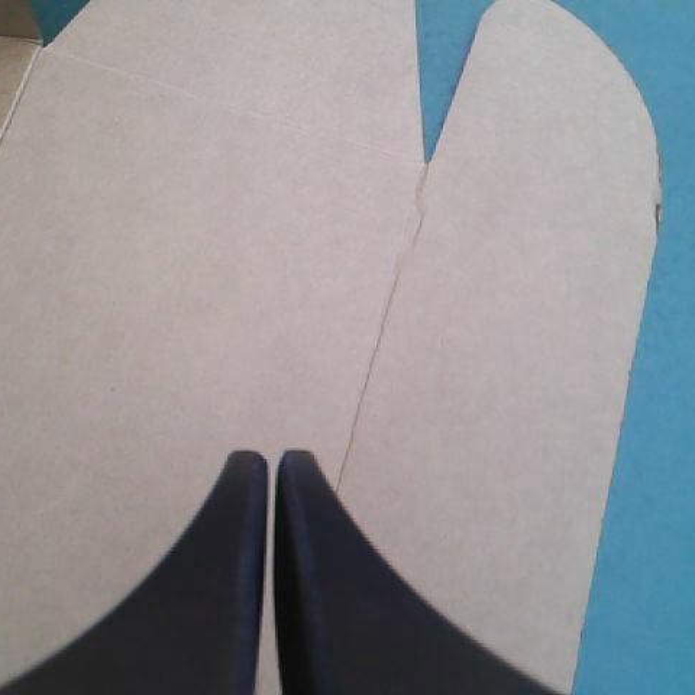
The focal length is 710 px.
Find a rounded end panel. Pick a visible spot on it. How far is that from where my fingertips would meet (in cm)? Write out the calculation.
Where the fingertips would meet: pixel (269, 501), depth ≈ 12.2 cm
Rounded end panel: pixel (540, 290), depth ≈ 30.0 cm
Forward = object depth − fingertip depth = 30.0 − 12.2 = 17.8 cm
Right of the fingertips ≈ 11.5 cm
Down from the fingertips ≈ -4.2 cm
Distance = √(forward² + right² + down²) = √(17.8² + 11.5² + (-4.2)²) = 21.6 cm
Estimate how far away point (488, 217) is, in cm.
30.9
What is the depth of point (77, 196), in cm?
31.8
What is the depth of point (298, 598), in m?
0.079
